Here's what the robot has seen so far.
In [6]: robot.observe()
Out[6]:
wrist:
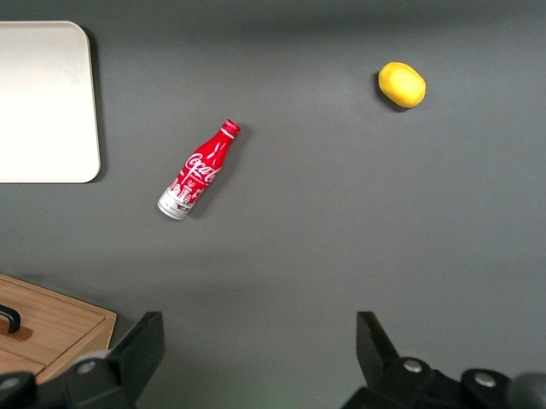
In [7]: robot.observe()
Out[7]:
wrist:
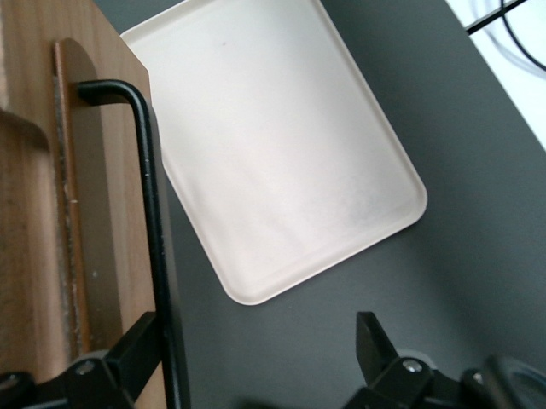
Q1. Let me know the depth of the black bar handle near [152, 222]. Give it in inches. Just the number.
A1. 5.5

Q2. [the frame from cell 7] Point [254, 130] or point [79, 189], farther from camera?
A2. point [254, 130]

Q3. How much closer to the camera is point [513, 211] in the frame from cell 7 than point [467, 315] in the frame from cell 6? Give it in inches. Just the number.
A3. 8.5

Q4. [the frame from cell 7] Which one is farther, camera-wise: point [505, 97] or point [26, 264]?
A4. point [505, 97]

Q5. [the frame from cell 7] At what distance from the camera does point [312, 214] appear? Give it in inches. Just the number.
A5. 16.2

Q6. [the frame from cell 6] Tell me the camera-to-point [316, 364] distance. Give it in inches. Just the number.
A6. 25.3

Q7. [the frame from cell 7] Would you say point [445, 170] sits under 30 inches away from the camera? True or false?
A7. true

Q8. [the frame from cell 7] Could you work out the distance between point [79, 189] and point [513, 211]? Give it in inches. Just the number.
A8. 18.2

